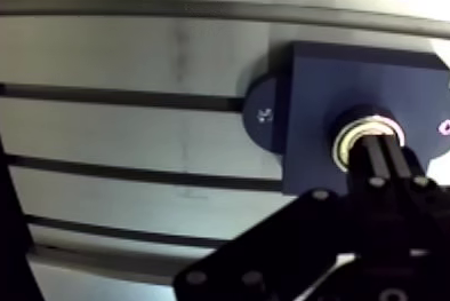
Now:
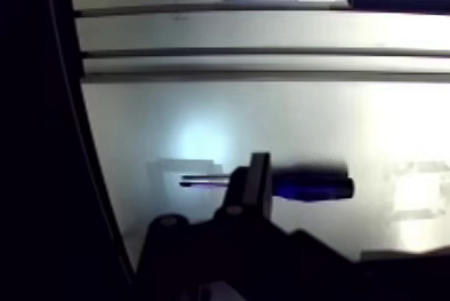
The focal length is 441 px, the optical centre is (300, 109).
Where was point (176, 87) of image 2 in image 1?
hidden
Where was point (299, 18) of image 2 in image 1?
hidden
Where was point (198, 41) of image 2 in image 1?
[223, 231]
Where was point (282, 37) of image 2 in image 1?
hidden
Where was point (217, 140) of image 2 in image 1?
out of view
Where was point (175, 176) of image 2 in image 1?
out of view
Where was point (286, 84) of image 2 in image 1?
hidden
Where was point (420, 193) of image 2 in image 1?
out of view
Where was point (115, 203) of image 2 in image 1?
out of view
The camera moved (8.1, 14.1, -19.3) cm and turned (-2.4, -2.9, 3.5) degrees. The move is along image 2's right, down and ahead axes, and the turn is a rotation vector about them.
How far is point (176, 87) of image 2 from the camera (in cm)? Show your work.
Match in image 1: hidden, so can't triangulate
Depth ≈ 47.5 cm
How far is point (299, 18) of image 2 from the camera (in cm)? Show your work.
Match in image 1: hidden, so can't triangulate
Depth ≈ 45.5 cm
